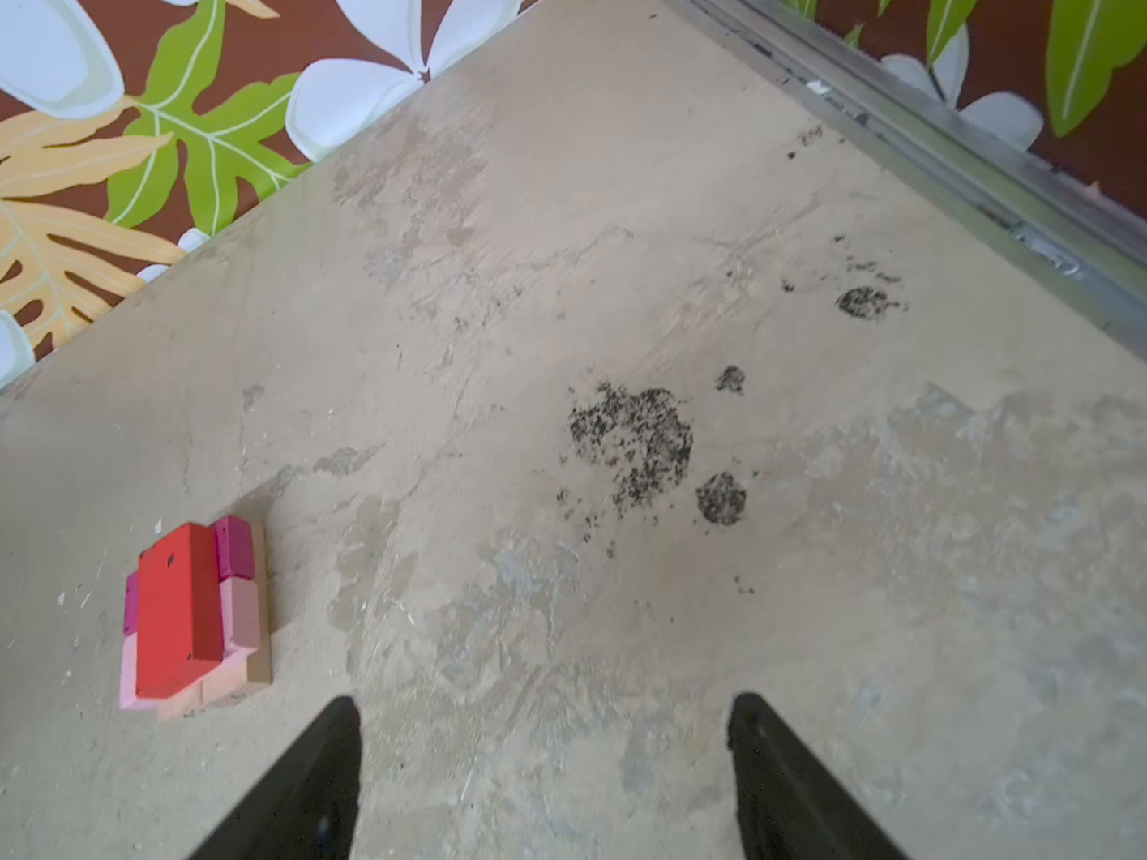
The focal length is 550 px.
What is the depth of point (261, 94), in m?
0.415
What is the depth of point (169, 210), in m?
0.447
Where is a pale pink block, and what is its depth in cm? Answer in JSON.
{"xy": [238, 592], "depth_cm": 23.9}
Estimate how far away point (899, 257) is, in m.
0.224
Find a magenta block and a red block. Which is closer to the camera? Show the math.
Magenta block: at (233, 531), depth: about 25.5 cm
Red block: at (179, 571), depth: about 23.0 cm
Comparison: 23.0 < 25.5
Answer: red block
